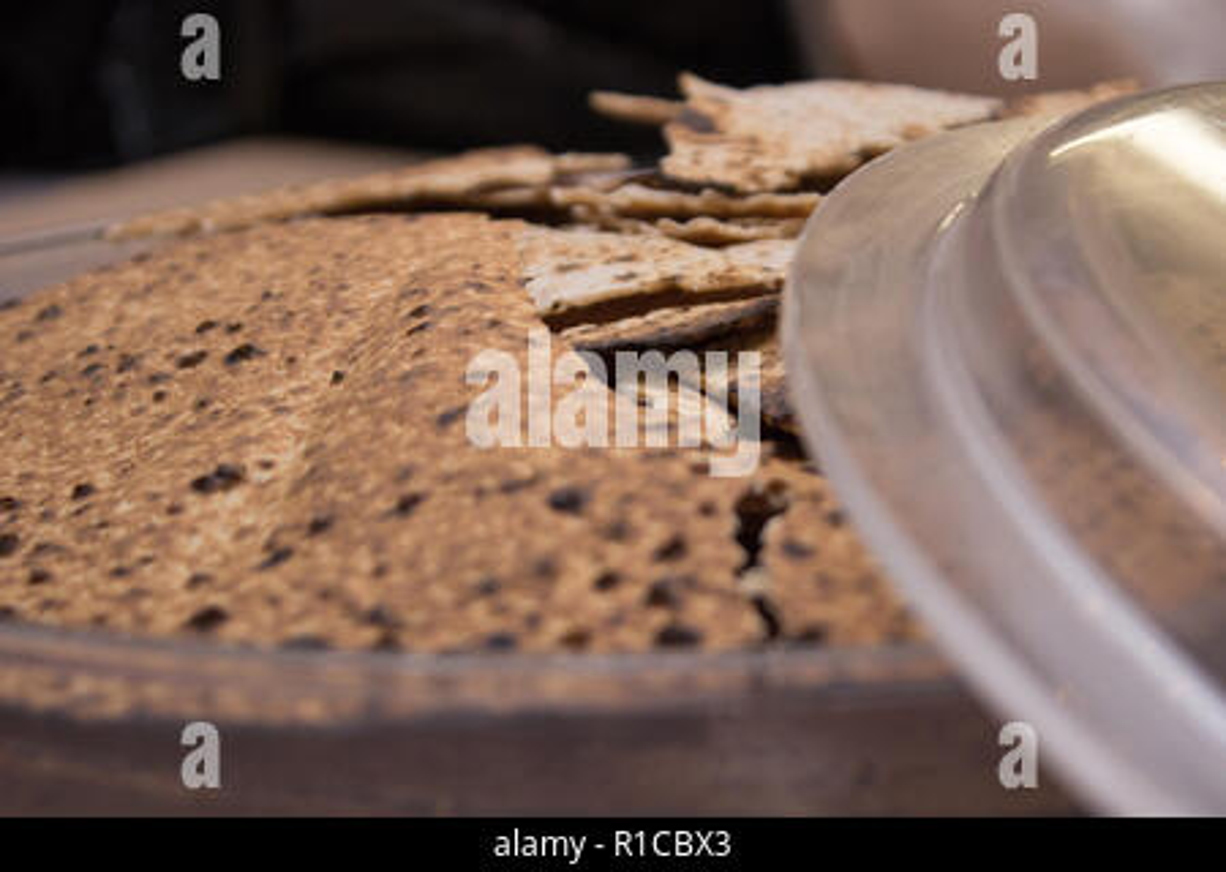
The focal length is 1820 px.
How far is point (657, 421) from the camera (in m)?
0.336
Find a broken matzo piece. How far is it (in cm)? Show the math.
Position in the image: (380, 192)
Edge pixels: (107, 235), (625, 159)
Size in pixels = sqrt((625 - 107)^2 + (235 - 159)^2) = 524 px
Physical size ≈ 14.0 cm
Depth = focal length * physical size / size in pixels = 1820 * 14.0 / 524 = 48.6 cm
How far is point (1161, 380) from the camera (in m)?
0.306
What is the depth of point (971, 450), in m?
0.296
